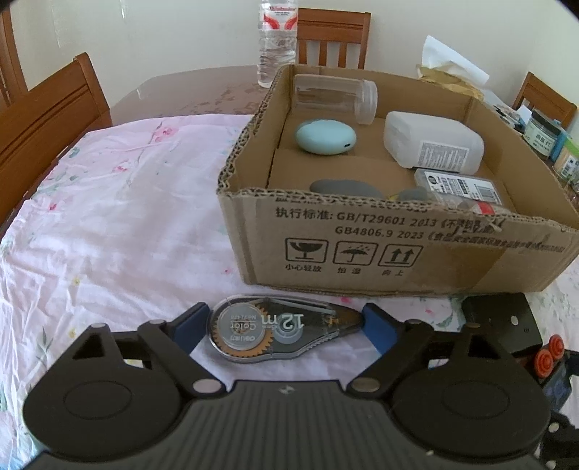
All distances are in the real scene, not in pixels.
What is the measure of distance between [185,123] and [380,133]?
23.7 centimetres

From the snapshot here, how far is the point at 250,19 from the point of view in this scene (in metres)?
0.847

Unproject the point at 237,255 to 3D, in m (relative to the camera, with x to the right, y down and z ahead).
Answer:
(-0.026, 0.007, 0.143)

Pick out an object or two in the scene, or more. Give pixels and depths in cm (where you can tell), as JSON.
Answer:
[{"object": "water bottle", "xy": [276, 39]}, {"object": "clear correction tape dispenser", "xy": [278, 331]}, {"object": "white bottle", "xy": [432, 144], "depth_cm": 18.9}, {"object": "cardboard box", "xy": [398, 246], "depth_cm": 12.2}, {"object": "blue case", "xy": [325, 137], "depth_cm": 21.6}, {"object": "clear jar", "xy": [334, 96]}]

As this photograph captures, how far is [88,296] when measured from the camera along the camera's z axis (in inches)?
6.03

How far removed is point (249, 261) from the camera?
0.143m

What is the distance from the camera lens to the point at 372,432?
43 millimetres

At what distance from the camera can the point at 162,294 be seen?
0.160m

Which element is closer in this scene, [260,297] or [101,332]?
[101,332]

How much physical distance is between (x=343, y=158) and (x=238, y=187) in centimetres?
13.1

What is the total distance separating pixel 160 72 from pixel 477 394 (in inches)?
57.91

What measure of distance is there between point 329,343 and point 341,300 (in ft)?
0.097

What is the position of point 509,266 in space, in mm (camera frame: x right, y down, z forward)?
(139, 15, 125)

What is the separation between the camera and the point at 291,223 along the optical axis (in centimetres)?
11.6

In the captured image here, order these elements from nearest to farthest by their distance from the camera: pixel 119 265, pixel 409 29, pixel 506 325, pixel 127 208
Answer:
pixel 506 325 → pixel 119 265 → pixel 127 208 → pixel 409 29

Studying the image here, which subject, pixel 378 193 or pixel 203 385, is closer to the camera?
pixel 203 385

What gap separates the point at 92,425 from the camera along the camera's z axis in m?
0.036

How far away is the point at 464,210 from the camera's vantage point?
4.04 inches
